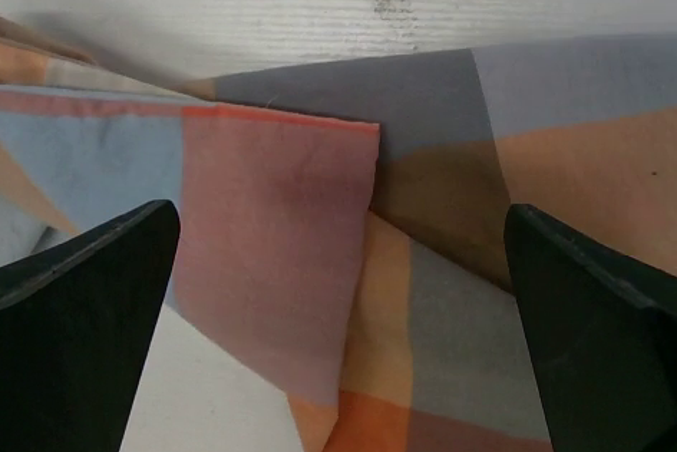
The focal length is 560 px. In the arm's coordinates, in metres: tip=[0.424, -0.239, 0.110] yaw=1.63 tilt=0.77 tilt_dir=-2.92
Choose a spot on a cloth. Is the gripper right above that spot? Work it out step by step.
Cloth: at (343, 191)
Going straight down, the gripper lands at: (371, 176)
Offset right in the image ≈ -0.010 m
Offset up in the image ≈ -0.005 m
Image right, in the arm's axes = (cos(yaw), sin(yaw)) = (cos(1.63), sin(1.63)) = (-0.059, 0.998)
Image up, in the arm's axes = (-sin(yaw), cos(yaw)) = (-0.998, -0.059)
Move = offset right × image right + offset up × image up = -0.010 × (-0.059, 0.998) + (-0.005) × (-0.998, -0.059) = (0.006, -0.010) m
New position = tip + move = (0.424, -0.239) + (0.006, -0.010) = (0.430, -0.249) m
Length of the move = √(0.006² + (-0.010)²) = 0.012 m
Lined up (within 0.02 m)? 0.012 < 0.02, so yes
